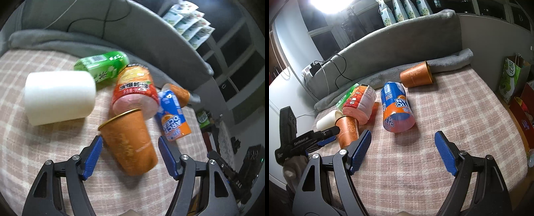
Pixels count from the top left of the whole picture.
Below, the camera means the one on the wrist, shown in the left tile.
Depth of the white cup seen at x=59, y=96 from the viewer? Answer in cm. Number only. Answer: 9.5
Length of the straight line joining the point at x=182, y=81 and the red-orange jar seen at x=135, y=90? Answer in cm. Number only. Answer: 34.8
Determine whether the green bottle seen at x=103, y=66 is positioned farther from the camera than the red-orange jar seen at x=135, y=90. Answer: yes
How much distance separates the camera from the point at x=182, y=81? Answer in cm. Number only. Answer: 39.5
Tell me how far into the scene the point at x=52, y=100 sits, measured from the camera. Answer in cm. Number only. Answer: 8.9
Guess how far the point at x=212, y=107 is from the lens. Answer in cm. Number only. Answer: 61.0
